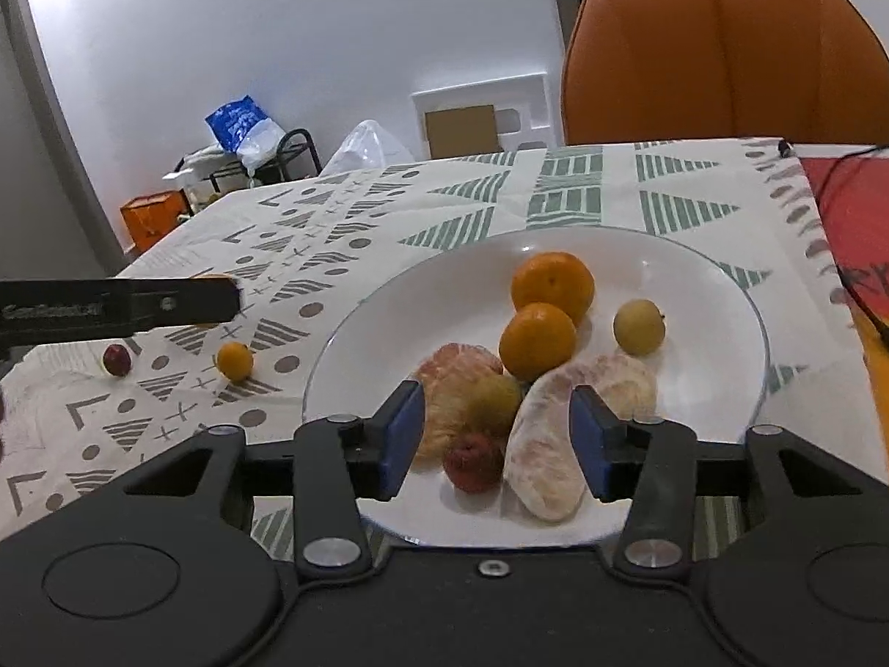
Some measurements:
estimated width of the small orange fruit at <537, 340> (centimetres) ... 3.7
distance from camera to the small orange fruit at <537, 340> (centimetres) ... 24.3
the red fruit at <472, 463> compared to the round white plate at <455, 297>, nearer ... red fruit
